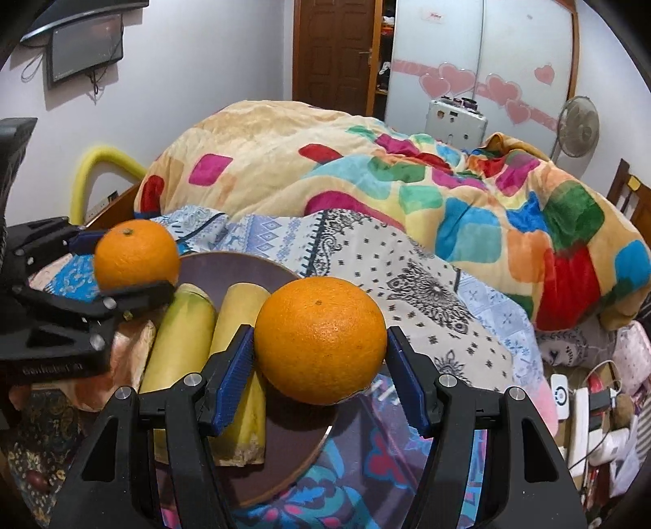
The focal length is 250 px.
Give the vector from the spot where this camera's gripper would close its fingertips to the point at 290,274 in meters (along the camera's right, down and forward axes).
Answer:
(-0.022, -0.034, 0.059)

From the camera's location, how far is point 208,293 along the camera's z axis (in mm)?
183

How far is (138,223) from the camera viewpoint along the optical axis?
13.6 cm

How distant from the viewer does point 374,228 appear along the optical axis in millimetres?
304

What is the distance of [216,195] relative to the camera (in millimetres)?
411

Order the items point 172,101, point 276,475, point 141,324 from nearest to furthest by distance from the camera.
point 276,475, point 141,324, point 172,101

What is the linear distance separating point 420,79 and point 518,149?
1.184 meters

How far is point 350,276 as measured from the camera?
10.67 inches

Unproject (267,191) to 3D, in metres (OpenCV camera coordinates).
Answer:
(-0.085, -0.133, 0.404)

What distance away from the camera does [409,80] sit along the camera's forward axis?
4.238ft

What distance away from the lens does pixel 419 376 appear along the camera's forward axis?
0.253 ft

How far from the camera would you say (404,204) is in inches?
14.87

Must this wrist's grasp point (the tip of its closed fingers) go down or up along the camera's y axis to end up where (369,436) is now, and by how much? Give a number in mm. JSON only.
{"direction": "down", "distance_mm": 60}

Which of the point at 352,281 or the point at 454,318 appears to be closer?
the point at 454,318

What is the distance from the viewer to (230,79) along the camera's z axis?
1.382 meters

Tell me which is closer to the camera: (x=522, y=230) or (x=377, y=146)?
(x=522, y=230)

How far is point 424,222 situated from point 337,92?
2.317 m

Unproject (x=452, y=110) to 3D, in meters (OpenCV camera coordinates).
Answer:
(0.762, -0.910, 1.068)

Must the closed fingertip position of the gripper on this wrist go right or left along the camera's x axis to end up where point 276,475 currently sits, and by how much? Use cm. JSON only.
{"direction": "left", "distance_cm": 2.1}

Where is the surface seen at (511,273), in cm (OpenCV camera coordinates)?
(28.9, 0.5, 29.6)

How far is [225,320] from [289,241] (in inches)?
7.71

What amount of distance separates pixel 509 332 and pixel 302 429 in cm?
33.6

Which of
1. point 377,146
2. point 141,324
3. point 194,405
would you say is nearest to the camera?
point 194,405

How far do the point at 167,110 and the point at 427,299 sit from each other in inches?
61.67

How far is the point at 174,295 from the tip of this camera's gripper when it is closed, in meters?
0.098

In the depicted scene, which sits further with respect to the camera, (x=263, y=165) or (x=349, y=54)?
(x=349, y=54)

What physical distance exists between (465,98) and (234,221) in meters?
1.626
